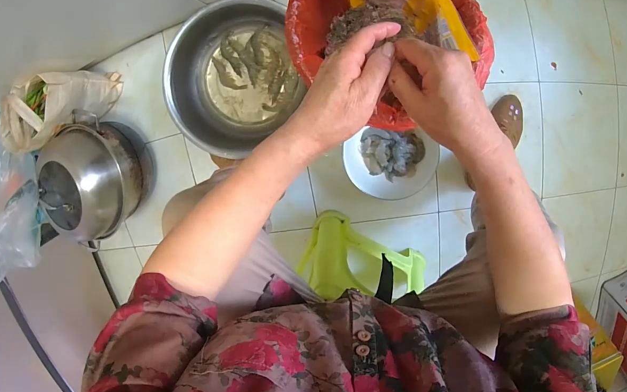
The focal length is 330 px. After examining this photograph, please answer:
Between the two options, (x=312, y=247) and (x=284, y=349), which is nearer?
(x=284, y=349)

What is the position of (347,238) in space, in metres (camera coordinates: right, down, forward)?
(0.076, 0.095, 0.722)

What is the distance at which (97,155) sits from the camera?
0.601 metres

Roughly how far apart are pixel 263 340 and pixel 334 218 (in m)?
0.534

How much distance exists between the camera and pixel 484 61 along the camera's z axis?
15.24 inches

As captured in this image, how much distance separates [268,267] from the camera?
16.64 inches

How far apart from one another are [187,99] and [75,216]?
396 millimetres

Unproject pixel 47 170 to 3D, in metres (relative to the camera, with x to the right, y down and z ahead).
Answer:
(-0.613, -0.069, 0.570)

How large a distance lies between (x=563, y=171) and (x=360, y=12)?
2.127 ft

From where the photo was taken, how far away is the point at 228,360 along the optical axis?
22.9 cm

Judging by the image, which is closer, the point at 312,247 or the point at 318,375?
the point at 318,375

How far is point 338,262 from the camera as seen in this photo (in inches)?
25.39

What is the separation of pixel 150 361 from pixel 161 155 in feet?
2.268

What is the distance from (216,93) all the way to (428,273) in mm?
689

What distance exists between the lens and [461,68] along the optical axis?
0.228 m

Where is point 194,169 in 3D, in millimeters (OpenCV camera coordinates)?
(-308, -72, 806)

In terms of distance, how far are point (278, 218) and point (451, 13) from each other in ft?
2.186

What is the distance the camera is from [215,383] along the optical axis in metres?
0.214

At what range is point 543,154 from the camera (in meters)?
0.670

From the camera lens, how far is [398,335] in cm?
29.4
